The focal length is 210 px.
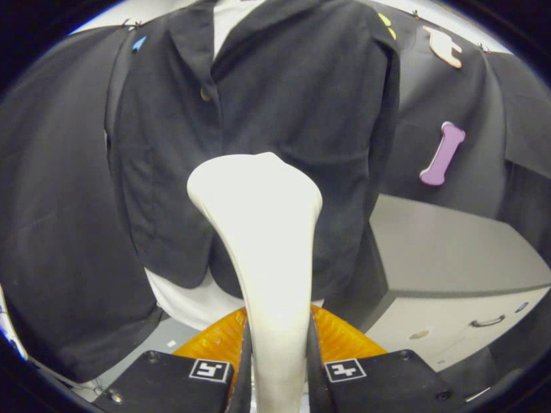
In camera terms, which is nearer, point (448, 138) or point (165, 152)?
point (165, 152)

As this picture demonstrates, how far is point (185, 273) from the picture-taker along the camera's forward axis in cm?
30.7

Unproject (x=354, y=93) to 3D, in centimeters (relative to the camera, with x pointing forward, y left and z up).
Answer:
(20.1, -8.9, 15.3)

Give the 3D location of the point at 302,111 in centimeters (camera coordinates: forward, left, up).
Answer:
(21.7, -2.9, 12.4)

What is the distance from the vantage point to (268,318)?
0.335ft

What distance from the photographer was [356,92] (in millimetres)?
201

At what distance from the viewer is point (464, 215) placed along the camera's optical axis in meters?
0.42

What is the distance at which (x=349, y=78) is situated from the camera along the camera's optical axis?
7.54 inches

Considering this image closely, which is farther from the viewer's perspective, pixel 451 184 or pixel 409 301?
pixel 451 184

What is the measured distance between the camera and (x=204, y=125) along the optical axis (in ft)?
0.80

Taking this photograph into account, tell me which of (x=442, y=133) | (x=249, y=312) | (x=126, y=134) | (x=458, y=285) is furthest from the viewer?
(x=442, y=133)

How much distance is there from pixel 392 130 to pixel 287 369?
31.8 cm

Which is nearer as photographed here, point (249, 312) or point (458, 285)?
point (249, 312)

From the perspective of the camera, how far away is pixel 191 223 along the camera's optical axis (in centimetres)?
27.8

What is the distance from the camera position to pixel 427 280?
0.658 ft

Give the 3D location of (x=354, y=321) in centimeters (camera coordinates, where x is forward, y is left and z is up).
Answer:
(25.3, -11.6, -19.2)

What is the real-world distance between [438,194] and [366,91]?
0.77 metres

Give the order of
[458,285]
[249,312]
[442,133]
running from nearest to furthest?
[249,312] < [458,285] < [442,133]

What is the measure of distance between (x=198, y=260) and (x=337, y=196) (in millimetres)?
219

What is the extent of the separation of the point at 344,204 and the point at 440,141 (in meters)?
0.69

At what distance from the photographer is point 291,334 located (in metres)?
0.10

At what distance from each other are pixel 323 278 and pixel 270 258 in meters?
0.21

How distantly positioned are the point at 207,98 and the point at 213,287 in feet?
1.07
